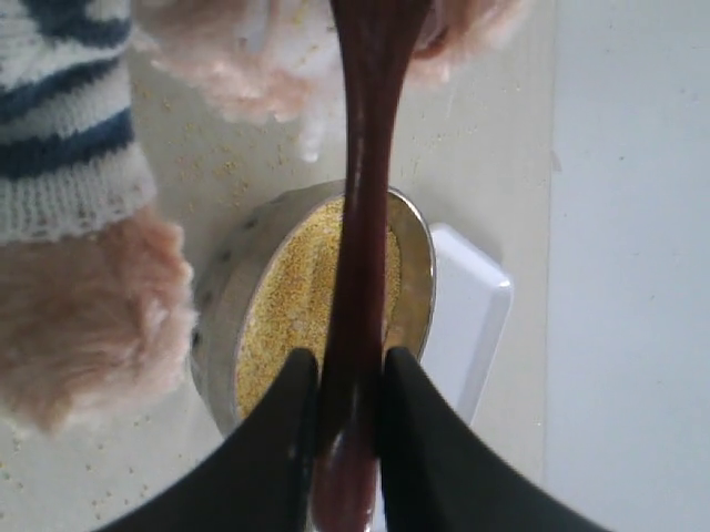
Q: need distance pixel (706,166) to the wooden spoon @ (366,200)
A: 47.3 centimetres
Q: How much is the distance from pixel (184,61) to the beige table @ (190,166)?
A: 11.7 centimetres
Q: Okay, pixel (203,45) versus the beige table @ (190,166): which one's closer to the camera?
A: Pixel (203,45)
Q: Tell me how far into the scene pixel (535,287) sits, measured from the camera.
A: 60.1 centimetres
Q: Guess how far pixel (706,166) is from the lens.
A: 46.9 centimetres
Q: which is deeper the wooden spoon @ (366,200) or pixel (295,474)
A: The wooden spoon @ (366,200)
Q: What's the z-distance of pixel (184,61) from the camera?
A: 13.0 centimetres
